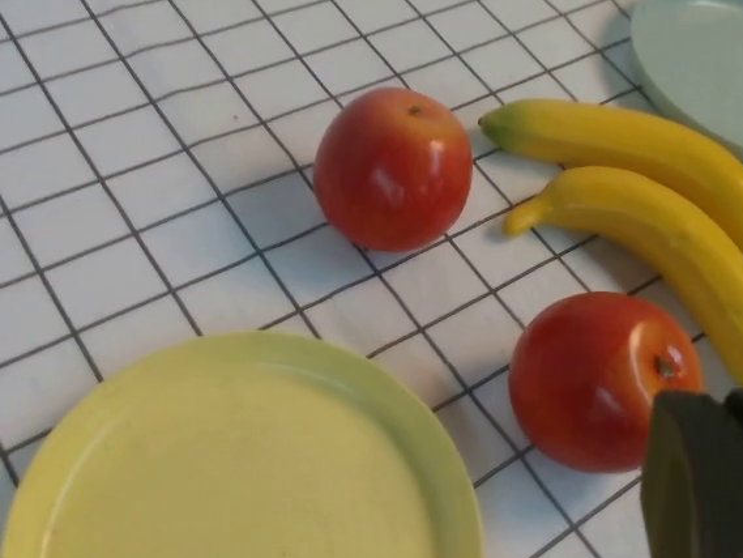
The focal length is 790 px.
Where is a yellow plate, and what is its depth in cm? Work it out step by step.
Location: (263, 456)
Endpoints: (35, 458), (458, 458)
Size in the image = 458 - 35 = 423 px
True size ≈ 17.7 cm
Distance = focal length · true size / size in the image = 790 · 17.7 / 423 = 33.1 cm
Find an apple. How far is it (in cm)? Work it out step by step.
Location: (393, 166)
Endpoints: (367, 247), (419, 93)
Size in the image = √((419 - 367)² + (247 - 93)²) = 163 px
True size ≈ 8.1 cm
Distance = focal length · true size / size in the image = 790 · 8.1 / 163 = 39.3 cm
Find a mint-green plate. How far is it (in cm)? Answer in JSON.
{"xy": [735, 58], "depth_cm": 57.0}
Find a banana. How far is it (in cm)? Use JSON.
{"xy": [616, 204], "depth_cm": 42.2}
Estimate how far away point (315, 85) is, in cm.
49.7
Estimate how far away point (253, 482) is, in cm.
34.9
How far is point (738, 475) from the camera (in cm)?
8.6
